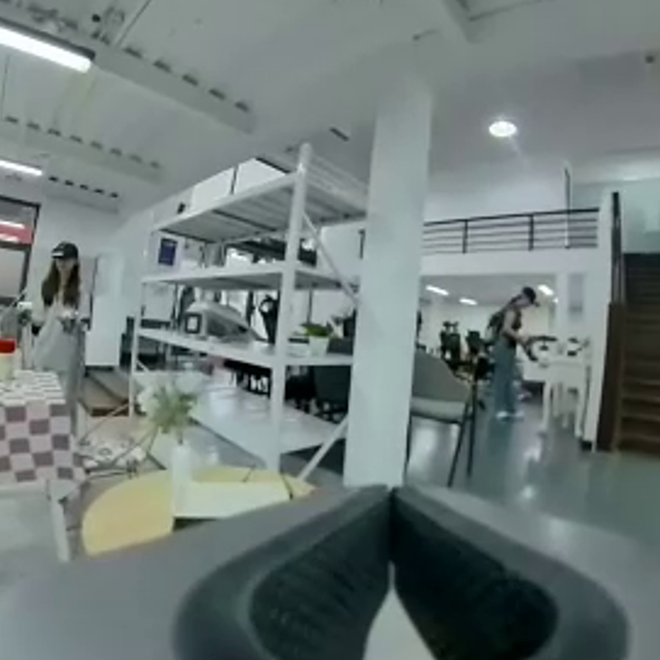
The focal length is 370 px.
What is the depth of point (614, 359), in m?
2.815
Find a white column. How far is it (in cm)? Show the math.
Position in the image: (403, 140)
Edge pixels: (362, 282), (420, 287)
Size in the image = √((420 - 362)² + (287 - 282)²) = 58 px
True size ≈ 30.5 cm
Distance from the camera = focal length · true size / size in the image = 370 · 30.5 / 58 = 194.6 cm
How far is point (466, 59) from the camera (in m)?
1.741
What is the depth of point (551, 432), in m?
3.424
